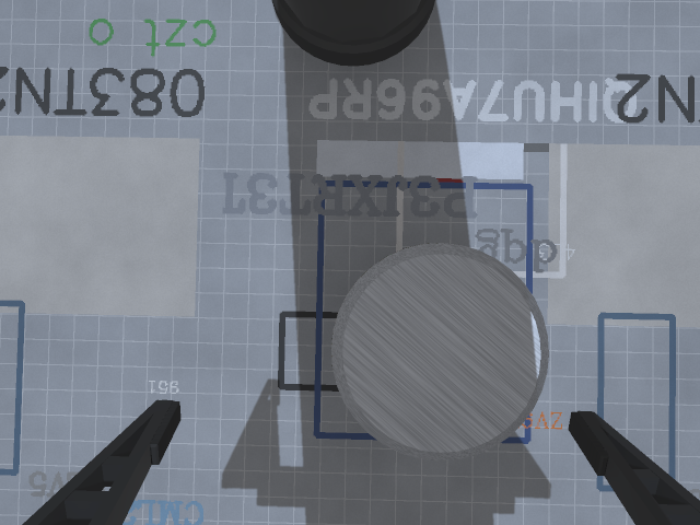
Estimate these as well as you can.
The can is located 56 mm from the end effector's fingertips.
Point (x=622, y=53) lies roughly 260 mm from the fingertips.
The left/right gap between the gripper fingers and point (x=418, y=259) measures 17 mm to the right.
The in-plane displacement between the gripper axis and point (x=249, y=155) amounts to 59 mm to the left and 39 mm up.
